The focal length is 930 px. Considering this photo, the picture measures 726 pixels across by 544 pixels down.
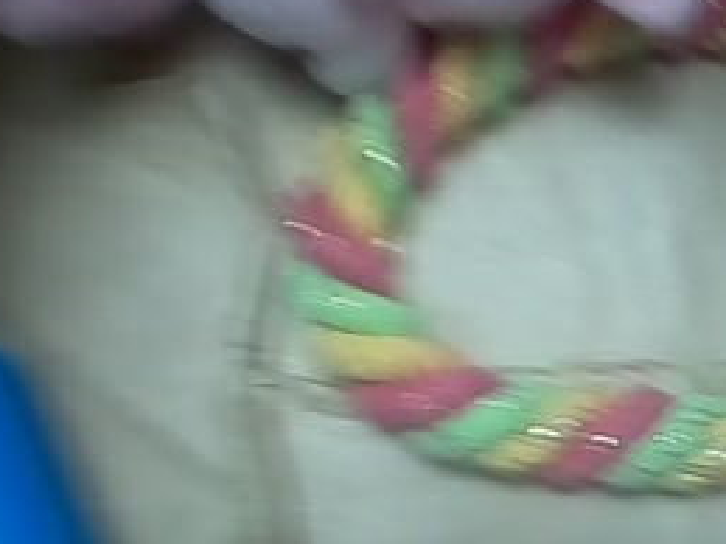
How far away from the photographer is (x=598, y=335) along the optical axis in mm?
168

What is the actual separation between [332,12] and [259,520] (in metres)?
0.089

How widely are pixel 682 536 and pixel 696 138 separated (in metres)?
0.075

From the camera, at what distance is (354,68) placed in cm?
16.3

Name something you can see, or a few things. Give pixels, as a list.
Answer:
- braided rope [486, 391]

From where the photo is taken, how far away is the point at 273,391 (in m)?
0.172

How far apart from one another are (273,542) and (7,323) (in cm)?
6.5

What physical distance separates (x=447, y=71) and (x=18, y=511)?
0.102 metres

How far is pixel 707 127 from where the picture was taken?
172 mm

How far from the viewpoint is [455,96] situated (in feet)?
0.547

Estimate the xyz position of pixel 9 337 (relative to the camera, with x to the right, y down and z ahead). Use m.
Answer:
(-0.067, 0.012, 0.182)

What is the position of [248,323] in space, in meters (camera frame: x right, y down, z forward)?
(-0.021, 0.009, 0.175)

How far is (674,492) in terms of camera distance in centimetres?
15.9

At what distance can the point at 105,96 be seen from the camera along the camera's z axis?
184mm

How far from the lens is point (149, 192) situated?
181 millimetres
